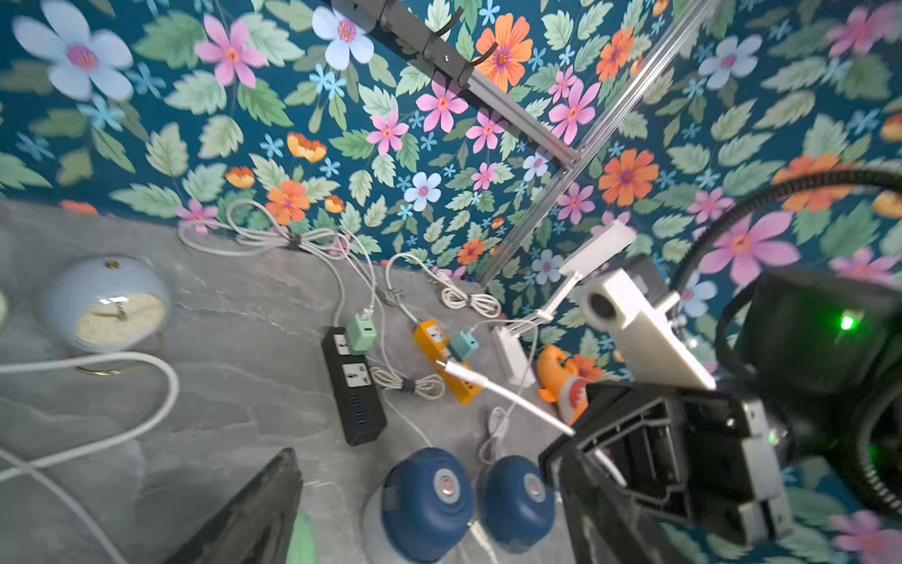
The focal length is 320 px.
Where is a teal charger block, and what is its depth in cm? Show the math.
Location: (361, 330)
Opposite edges: (350, 348), (370, 319)
Size in pixels = √((370 − 350)² + (348 − 319)²) = 35 px
True size ≈ 4.9 cm
Distance from the camera = focal length × true size ÷ size in pixels = 320 × 4.9 ÷ 35 = 44.8 cm
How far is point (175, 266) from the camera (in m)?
0.44
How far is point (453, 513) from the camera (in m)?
0.29
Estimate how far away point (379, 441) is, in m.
0.43
